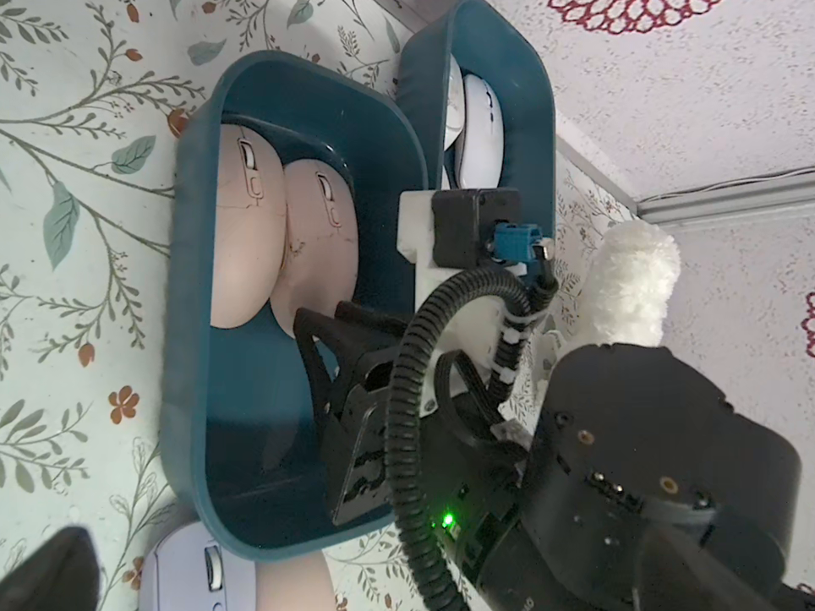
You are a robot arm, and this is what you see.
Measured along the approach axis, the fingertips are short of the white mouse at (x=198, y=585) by 0.115m.
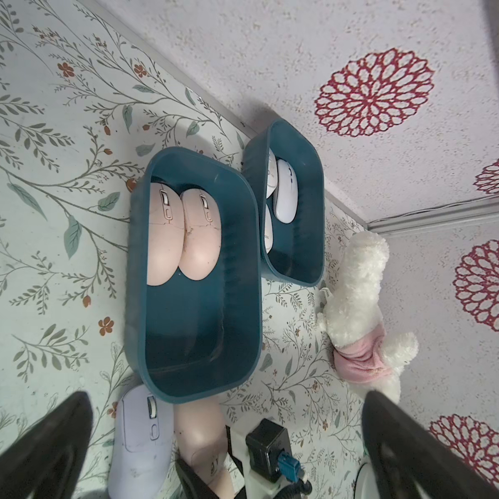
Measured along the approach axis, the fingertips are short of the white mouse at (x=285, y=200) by 0.424m.
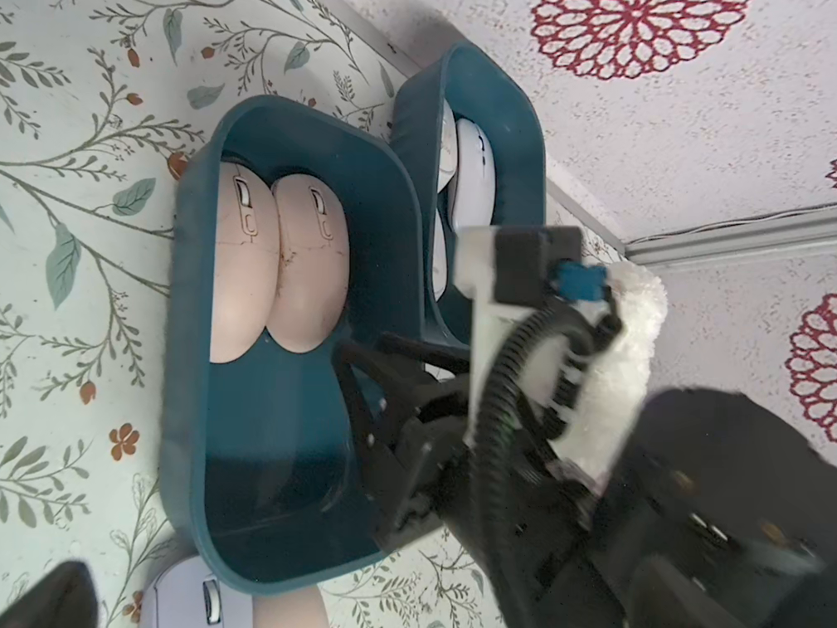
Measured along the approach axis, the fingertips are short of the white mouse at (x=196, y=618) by 0.115m.
